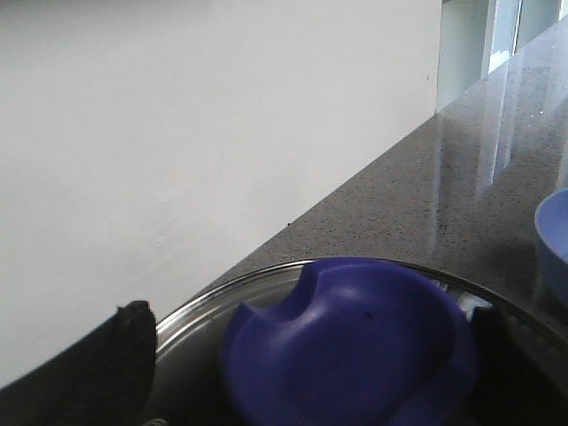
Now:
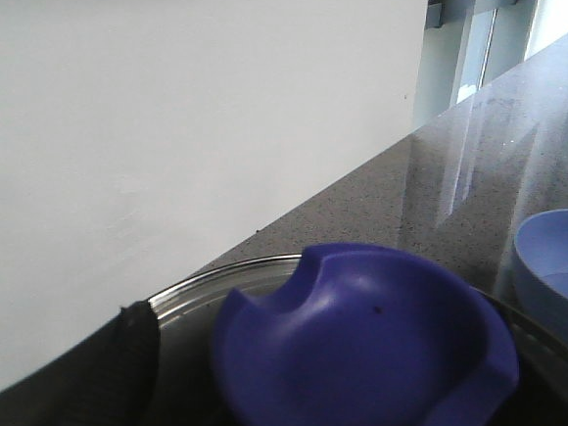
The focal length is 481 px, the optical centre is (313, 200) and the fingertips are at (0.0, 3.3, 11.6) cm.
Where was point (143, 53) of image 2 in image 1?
[166, 66]
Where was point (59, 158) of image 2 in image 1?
[100, 173]
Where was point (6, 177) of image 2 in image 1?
[56, 193]
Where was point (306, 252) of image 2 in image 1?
[306, 266]
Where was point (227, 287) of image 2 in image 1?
[249, 293]
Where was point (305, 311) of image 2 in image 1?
[305, 319]
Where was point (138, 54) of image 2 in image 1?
[162, 68]
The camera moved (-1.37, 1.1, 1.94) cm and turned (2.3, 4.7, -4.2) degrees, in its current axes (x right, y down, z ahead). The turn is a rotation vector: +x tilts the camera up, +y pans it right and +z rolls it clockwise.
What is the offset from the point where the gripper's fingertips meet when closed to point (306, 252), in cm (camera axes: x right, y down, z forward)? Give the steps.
Match in image 1: (306, 266)
Lens distortion: small
Without the rotation = (306, 266) rotated by (-2.3, -4.7, 4.2) degrees = (261, 284)
Parallax in x = 261 - 306 = -45 px
Pixels from centre = 261 - 313 = -52 px
Depth = (focal length * move right - pixels from centre * move ahead) / parallax = (481 * (-1.37) - (-52) * 1.94) / (-45) = (-658.97 - (-100.88)) / (-45) = -558.09 / (-45) = 12.4 cm
Right of the camera = (x - centre x) * depth / focal length = (306 - 313) * 12.4 / 481 = -0.2 cm
Down from the camera = (y - centre y) * depth / focal length = (252 - 200) * 12.4 / 481 = 1.3 cm
Offset = (right, down, depth) - fingertips = (-0.2, 1.3, 12.4) - (0.0, 3.3, 11.6) = (-0.2, -2.0, 0.8) cm
Between the fingers? maybe
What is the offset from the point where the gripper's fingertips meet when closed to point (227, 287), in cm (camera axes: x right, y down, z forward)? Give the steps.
Match in image 1: (249, 293)
Lens distortion: small
Without the rotation = (249, 293) rotated by (-2.3, -4.7, 4.2) degrees = (200, 308)
Parallax in x = 200 - 227 = -27 px
Pixels from centre = 200 - 313 = -113 px
Depth = (focal length * move right - pixels from centre * move ahead) / parallax = (481 * (-1.37) - (-113) * 1.94) / (-27) = (-658.97 - (-219.22)) / (-27) = -439.75 / (-27) = 16.3 cm
Right of the camera = (x - centre x) * depth / focal length = (227 - 313) * 16.3 / 481 = -2.9 cm
Down from the camera = (y - centre y) * depth / focal length = (287 - 200) * 16.3 / 481 = 2.9 cm
Offset = (right, down, depth) - fingertips = (-2.9, 2.9, 16.3) - (0.0, 3.3, 11.6) = (-2.9, -0.4, 4.7) cm
Between the fingers? no
